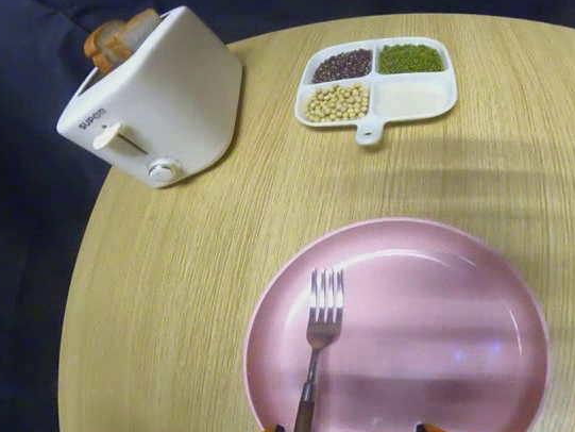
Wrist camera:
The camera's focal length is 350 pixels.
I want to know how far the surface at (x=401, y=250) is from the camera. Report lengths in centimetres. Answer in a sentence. Measured from the camera, the surface at (x=401, y=250) is 23.6 cm away.
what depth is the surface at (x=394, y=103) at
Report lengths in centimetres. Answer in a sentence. The range from the camera to the surface at (x=394, y=103) is 30.8 cm.
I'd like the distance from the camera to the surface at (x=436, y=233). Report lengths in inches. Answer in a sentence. The surface at (x=436, y=233) sits 8.6 in from the camera.
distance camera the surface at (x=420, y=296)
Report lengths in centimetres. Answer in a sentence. The estimated depth of the surface at (x=420, y=296) from the camera is 21.8 cm.
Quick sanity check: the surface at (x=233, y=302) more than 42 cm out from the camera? No
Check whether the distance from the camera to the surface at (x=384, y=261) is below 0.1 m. No
